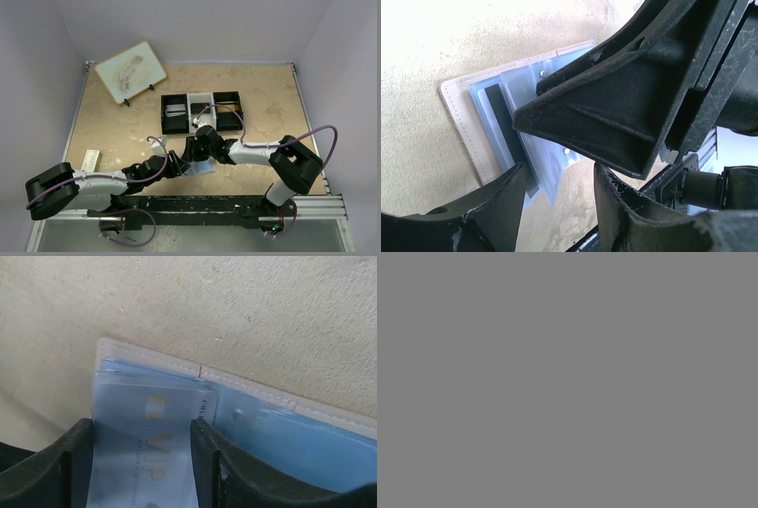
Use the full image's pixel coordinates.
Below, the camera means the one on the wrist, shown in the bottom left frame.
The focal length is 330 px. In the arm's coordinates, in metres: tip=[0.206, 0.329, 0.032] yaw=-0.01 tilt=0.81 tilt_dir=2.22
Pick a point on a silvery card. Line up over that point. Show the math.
Silvery card: pixel (148, 461)
Going straight down, the gripper lands at: (143, 424)
Error right in the picture: about 0.001 m
Error up in the picture: about -0.020 m
Picture right, in the arm's axes = (cos(yaw), sin(yaw)) = (cos(-0.01), sin(-0.01)) = (1.000, -0.010)
Picture up, in the arm's axes = (-sin(yaw), cos(yaw)) = (0.010, 1.000)
Move = error right * picture right + error up * picture up = 0.001 * (1.000, -0.010) + (-0.020) * (0.010, 1.000) = (0.001, -0.020) m
Target = tip + move = (0.206, 0.329) + (0.001, -0.020) = (0.207, 0.309) m
Distance to move = sqrt(0.001^2 + (-0.020)^2) = 0.02002 m
Lined up before moving (within 0.02 m)? 0.02002 >= 0.02, so no
